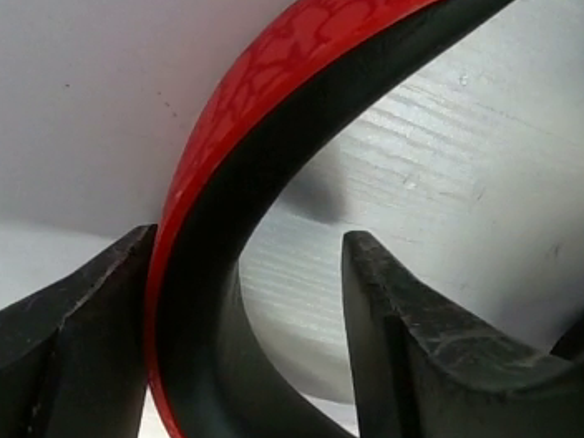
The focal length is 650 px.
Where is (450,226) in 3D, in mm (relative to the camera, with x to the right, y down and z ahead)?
(40, 2, 165)

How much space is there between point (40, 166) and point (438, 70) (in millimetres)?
88

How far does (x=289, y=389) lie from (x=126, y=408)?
0.200ft

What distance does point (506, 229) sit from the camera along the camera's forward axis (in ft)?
0.55

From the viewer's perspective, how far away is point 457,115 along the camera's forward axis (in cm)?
14.5

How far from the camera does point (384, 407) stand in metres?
0.10

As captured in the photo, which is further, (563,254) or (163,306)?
(563,254)

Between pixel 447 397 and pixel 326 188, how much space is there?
0.295 feet

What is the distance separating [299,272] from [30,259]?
65 millimetres

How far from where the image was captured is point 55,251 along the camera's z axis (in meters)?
0.15

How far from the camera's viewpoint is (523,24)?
13.3 cm

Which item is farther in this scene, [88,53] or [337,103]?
[88,53]

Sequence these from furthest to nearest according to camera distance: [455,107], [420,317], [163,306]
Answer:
1. [455,107]
2. [163,306]
3. [420,317]

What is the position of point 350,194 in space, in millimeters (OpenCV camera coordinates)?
(14, -6, 155)

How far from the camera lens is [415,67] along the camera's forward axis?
100 mm

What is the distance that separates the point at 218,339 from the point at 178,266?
1.01 inches

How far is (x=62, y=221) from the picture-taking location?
0.15 metres

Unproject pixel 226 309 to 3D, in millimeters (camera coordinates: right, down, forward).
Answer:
(-14, 19, 137)

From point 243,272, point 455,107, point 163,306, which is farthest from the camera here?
point 243,272

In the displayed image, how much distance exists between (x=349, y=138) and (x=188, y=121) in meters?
0.04

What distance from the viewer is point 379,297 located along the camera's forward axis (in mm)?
107

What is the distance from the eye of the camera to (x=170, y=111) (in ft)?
0.44

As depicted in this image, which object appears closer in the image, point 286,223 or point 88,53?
point 88,53
